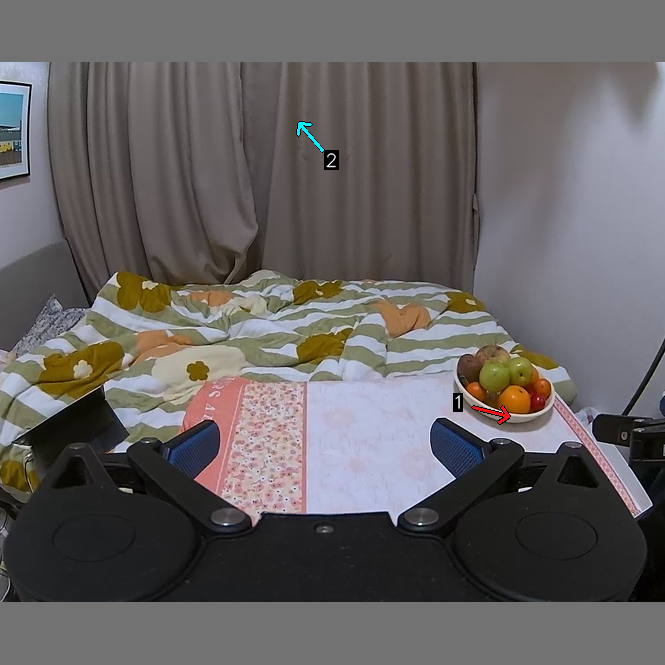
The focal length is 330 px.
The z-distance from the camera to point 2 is 1.294 m.
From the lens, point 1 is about 0.443 m away.
